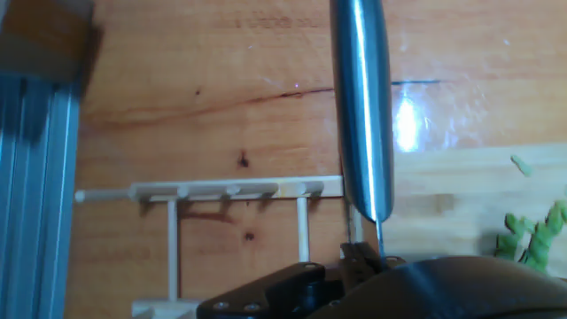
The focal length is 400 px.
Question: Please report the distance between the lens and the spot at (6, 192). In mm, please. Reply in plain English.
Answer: The camera is separated from the spot at (6, 192) by 462 millimeters.

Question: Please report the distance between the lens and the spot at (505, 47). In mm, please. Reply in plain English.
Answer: The camera is separated from the spot at (505, 47) by 344 millimeters.

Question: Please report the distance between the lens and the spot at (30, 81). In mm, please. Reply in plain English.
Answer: The camera is separated from the spot at (30, 81) by 459 millimeters.

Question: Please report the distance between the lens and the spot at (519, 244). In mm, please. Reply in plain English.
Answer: The camera is separated from the spot at (519, 244) by 323 millimeters.

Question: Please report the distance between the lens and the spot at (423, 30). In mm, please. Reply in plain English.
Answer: The camera is separated from the spot at (423, 30) by 359 millimeters.

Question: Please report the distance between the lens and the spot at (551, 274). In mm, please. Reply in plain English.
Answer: The camera is separated from the spot at (551, 274) by 318 millimeters.

